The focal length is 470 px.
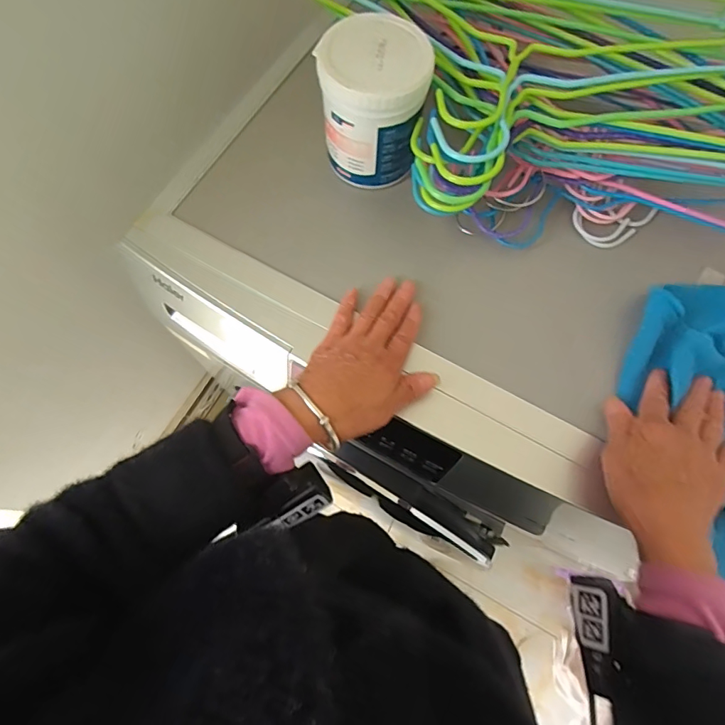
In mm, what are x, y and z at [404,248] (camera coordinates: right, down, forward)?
(45, -124, 508)

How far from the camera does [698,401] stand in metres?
0.384

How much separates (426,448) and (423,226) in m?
0.233

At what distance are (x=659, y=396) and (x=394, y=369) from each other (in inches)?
8.70

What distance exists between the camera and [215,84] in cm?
74.5

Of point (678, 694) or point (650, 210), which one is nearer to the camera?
point (678, 694)

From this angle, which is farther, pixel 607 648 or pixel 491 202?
pixel 491 202

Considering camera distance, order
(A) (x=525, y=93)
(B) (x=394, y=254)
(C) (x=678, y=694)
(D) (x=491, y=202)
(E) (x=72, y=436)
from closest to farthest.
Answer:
(C) (x=678, y=694) → (A) (x=525, y=93) → (D) (x=491, y=202) → (B) (x=394, y=254) → (E) (x=72, y=436)

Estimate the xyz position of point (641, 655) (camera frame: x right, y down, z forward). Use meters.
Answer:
(0.180, 0.189, 0.305)

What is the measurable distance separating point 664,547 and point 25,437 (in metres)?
0.786

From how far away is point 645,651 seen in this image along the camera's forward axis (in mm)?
305

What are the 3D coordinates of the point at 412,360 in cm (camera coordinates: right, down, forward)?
(4.5, -0.2, 42.0)

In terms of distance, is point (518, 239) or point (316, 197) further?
point (316, 197)

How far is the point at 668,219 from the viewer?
0.457 metres

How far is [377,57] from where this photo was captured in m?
0.381

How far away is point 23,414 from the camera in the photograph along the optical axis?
0.668m

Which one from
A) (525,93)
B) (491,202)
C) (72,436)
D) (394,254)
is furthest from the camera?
(72,436)

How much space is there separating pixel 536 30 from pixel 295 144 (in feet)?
0.878

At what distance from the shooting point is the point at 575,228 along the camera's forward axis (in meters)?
0.465

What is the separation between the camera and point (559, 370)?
50.6cm

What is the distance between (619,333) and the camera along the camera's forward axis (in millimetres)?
474

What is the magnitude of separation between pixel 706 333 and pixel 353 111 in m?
0.346

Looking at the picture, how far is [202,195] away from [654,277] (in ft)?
1.490
